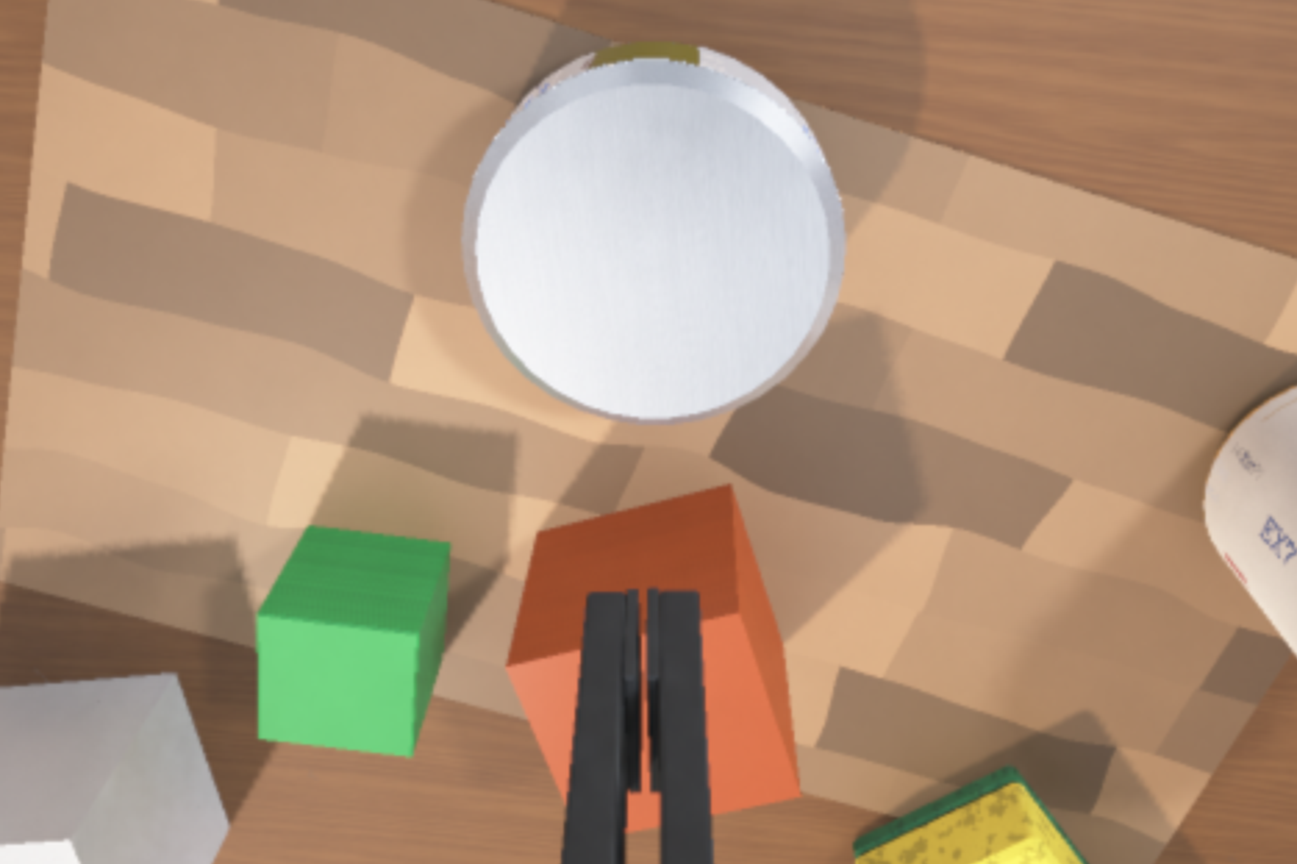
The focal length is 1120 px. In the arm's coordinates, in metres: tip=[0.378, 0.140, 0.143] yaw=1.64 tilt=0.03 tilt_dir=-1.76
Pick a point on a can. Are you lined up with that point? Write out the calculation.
Can: pixel (654, 234)
Going straight down, the gripper lands at: (668, 257)
Error right in the picture ~ -0.004 m
Error up in the picture ~ 0.005 m
Picture right, in the arm's axes = (cos(yaw), sin(yaw)) = (cos(1.64), sin(1.64)) = (-0.069, 0.998)
Picture up, in the arm's axes = (-sin(yaw), cos(yaw)) = (-0.998, -0.069)
Move = error right * picture right + error up * picture up = -0.004 * (-0.069, 0.998) + 0.005 * (-0.998, -0.069) = (-0.005, -0.004) m
Target = tip + move = (0.378, 0.140) + (-0.005, -0.004) = (0.373, 0.136) m
Length of the move = sqrt((-0.005)**2 + (-0.004)**2) = 0.006 m
Lined up (within 0.02 m)? 0.006 < 0.02, so yes
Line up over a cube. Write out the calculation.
Cube: pixel (734, 640)
Going straight down, the gripper lands at: (668, 257)
Error right in the picture ~ 0.013 m
Error up in the picture ~ -0.085 m
Picture right, in the arm's axes = (cos(yaw), sin(yaw)) = (cos(1.64), sin(1.64)) = (-0.069, 0.998)
Picture up, in the arm's axes = (-sin(yaw), cos(yaw)) = (-0.998, -0.069)
Move = error right * picture right + error up * picture up = 0.013 * (-0.069, 0.998) + (-0.085) * (-0.998, -0.069) = (0.084, 0.019) m
Target = tip + move = (0.378, 0.140) + (0.084, 0.019) = (0.462, 0.159) m
Length of the move = sqrt(0.084**2 + 0.019**2) = 0.086 m
Lined up already (within 0.02 m)? 0.086 >= 0.02, so no
